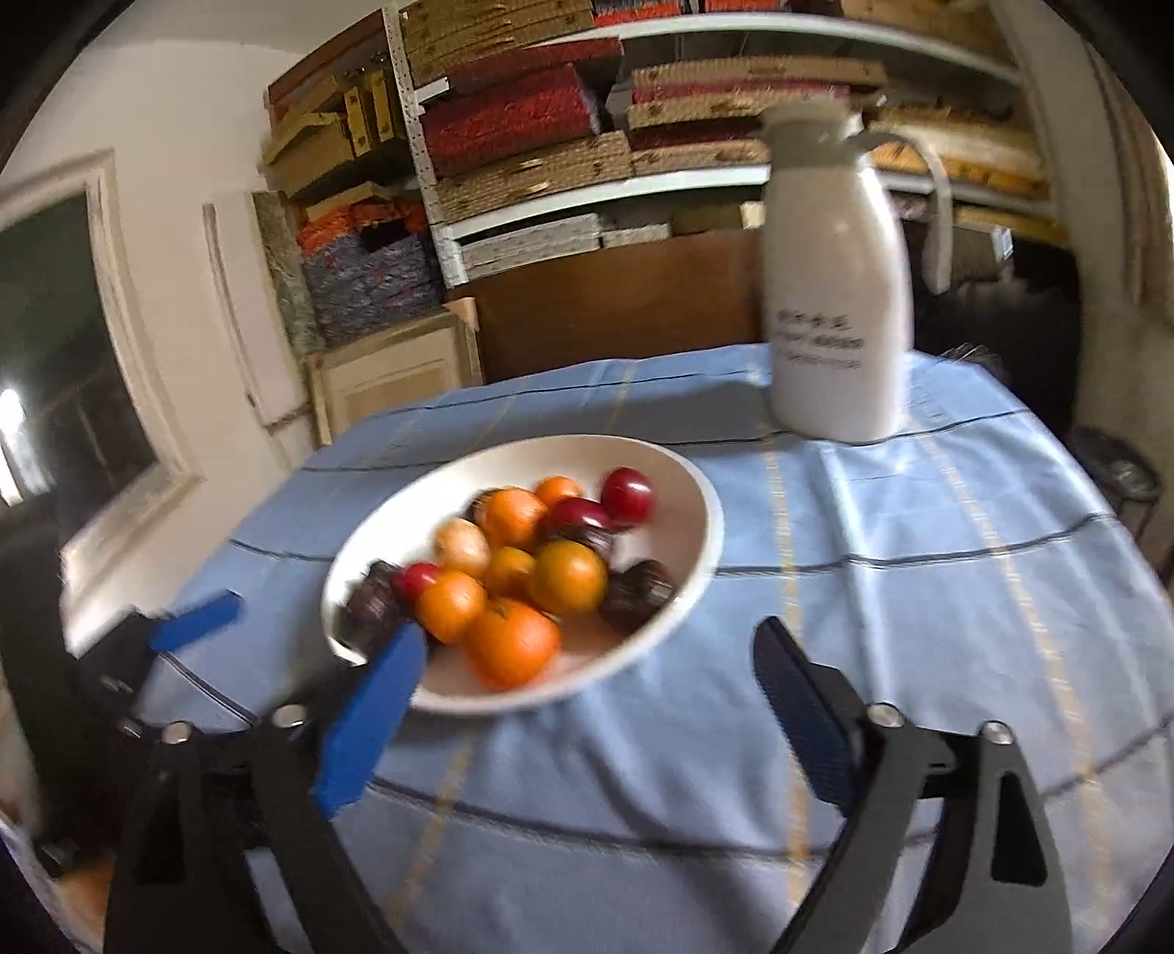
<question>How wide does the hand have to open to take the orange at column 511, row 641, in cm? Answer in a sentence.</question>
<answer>The real-world width of the orange at column 511, row 641 is close to 3.8 cm.</answer>
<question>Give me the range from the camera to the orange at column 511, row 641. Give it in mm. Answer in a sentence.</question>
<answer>The camera sees the orange at column 511, row 641 at a depth of 192 mm.</answer>
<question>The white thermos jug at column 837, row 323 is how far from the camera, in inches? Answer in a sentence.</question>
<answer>From the viewpoint of this photo, the white thermos jug at column 837, row 323 is 11.6 in away.</answer>
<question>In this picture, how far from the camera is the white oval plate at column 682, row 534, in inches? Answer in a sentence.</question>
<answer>The range from the camera to the white oval plate at column 682, row 534 is 10.6 in.</answer>
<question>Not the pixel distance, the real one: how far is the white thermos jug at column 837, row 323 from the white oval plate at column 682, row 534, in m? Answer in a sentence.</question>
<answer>The distance separating the white thermos jug at column 837, row 323 and the white oval plate at column 682, row 534 is roughly 0.211 m.</answer>
